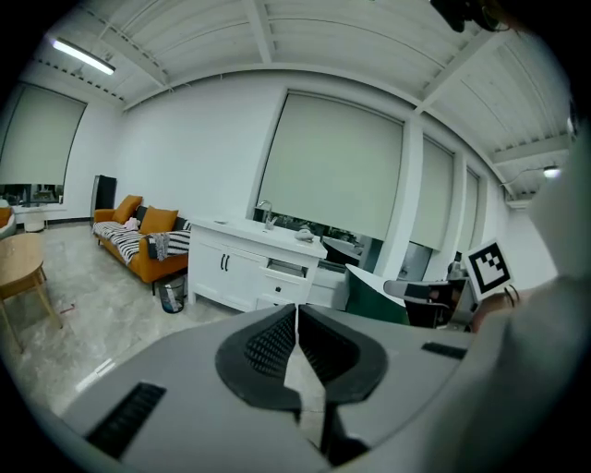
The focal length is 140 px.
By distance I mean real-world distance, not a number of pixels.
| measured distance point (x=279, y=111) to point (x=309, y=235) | 1573 millimeters |
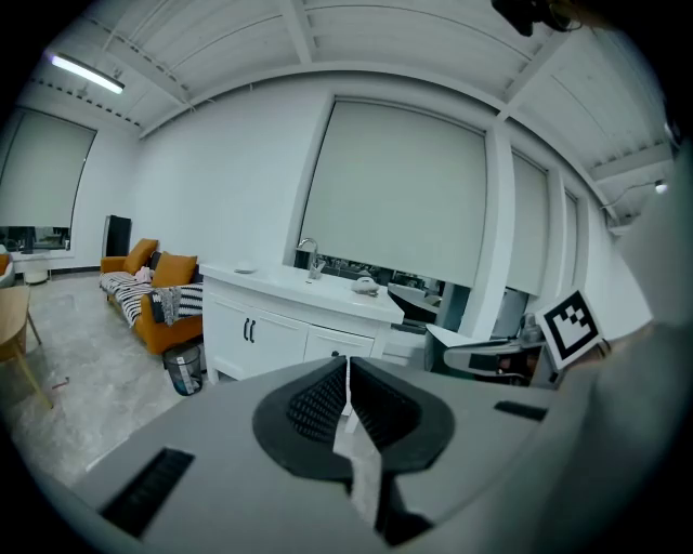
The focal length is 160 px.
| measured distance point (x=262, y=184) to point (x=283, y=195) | 235 millimeters |
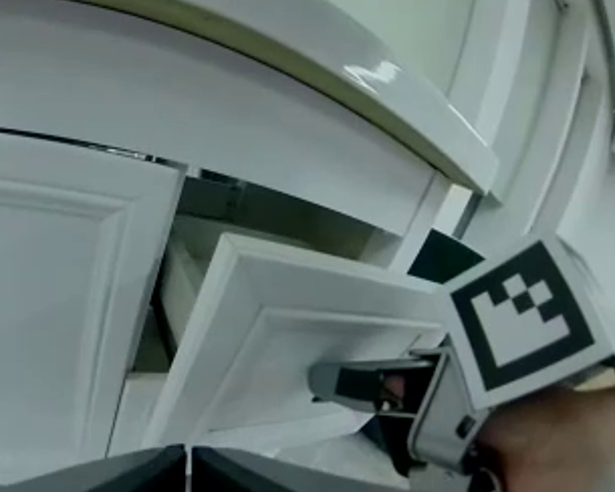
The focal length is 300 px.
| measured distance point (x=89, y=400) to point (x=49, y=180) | 247 millimeters |
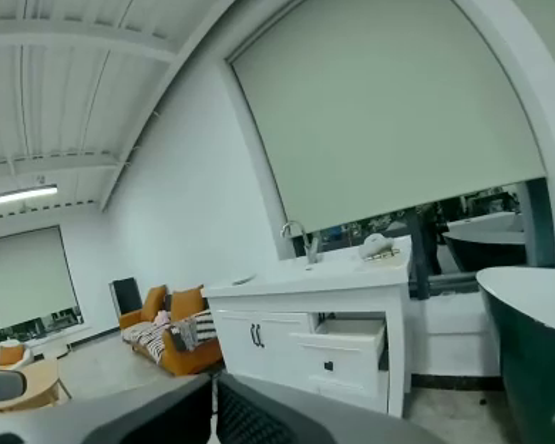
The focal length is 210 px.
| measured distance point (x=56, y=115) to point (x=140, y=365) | 3100 millimeters |
